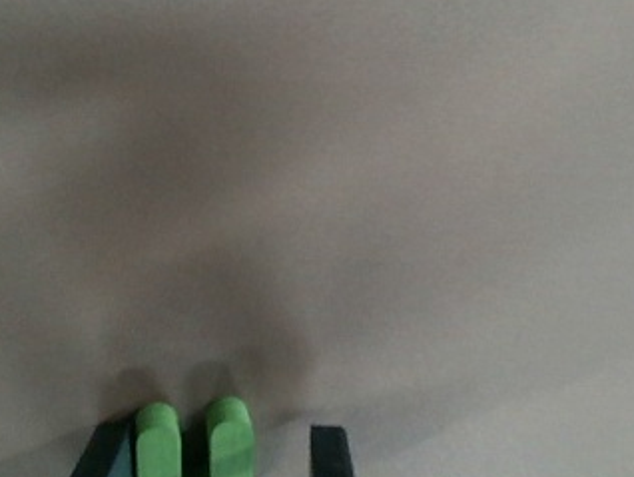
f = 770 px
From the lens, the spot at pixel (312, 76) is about 14cm away.
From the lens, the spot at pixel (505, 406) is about 18cm away.
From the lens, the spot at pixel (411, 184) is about 15cm away.
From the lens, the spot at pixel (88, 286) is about 14cm away.
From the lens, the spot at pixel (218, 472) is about 15cm away.
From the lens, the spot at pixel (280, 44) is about 13cm away.
